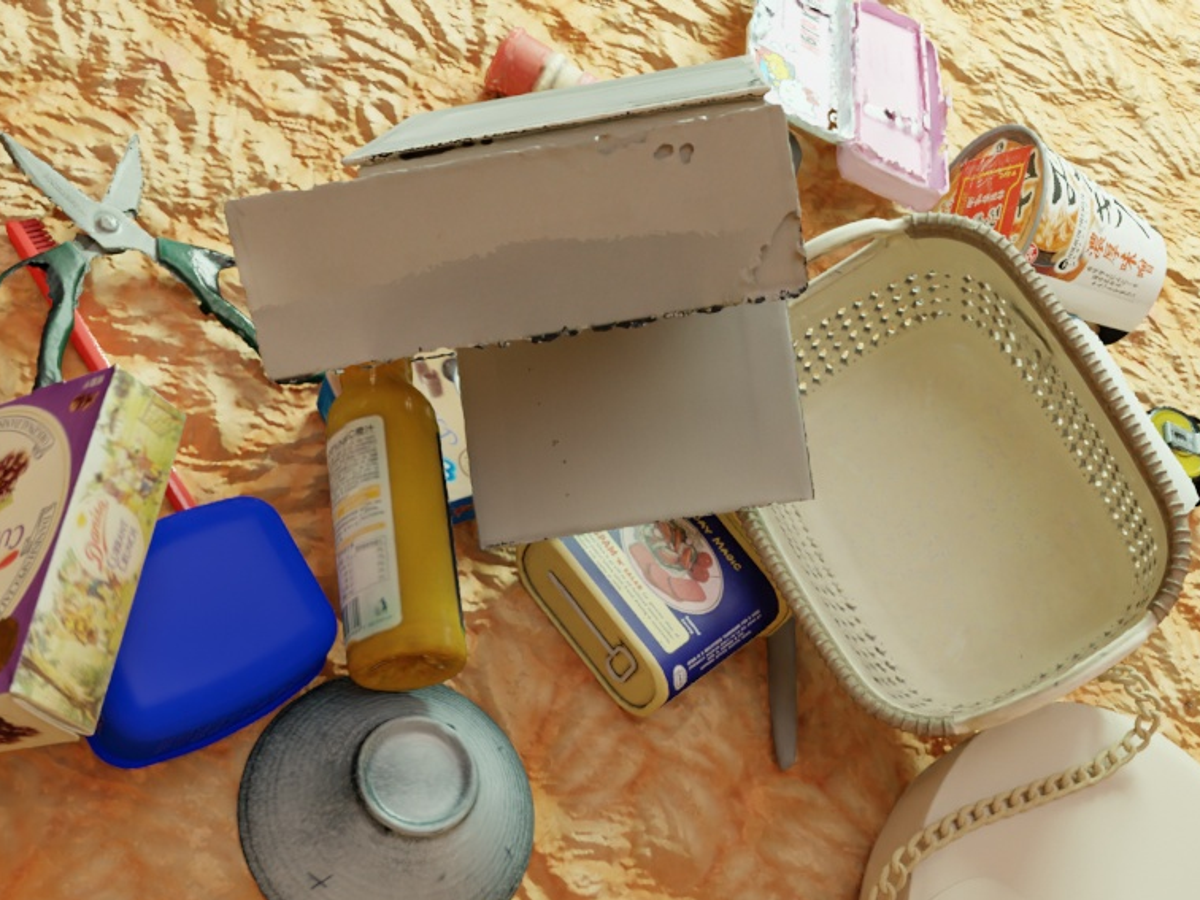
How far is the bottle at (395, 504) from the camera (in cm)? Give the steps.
Edges: (368, 362), (410, 690)
Actual size ≈ 15.2 cm
Size in pixels = √((410 − 368)² + (690 − 362)²) = 331 px
Focal length ≈ 1460 px
Distance = focal length × actual size ÷ size in pixels = 1460 × 15.2 ÷ 331 = 67.0 cm
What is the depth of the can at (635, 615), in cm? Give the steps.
Edges: (535, 542), (653, 714)
Actual size ≈ 10.6 cm
Size in pixels = √((653 − 535)² + (714 − 542)²) = 209 px
Distance = focal length × actual size ÷ size in pixels = 1460 × 10.6 ÷ 209 = 74.0 cm
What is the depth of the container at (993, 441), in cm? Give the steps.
Edges: (957, 216), (957, 735)
Actual size ≈ 26.2 cm
Size in pixels = 735 − 216 = 519 px
Distance = focal length × actual size ÷ size in pixels = 1460 × 26.2 ÷ 519 = 73.7 cm
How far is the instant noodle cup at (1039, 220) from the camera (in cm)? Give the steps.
Edges: (962, 149), (1154, 303)
Actual size ≈ 15.7 cm
Size in pixels = √((1154 − 962)² + (303 − 149)²) = 246 px
Distance = focal length × actual size ÷ size in pixels = 1460 × 15.7 ÷ 246 = 93.2 cm
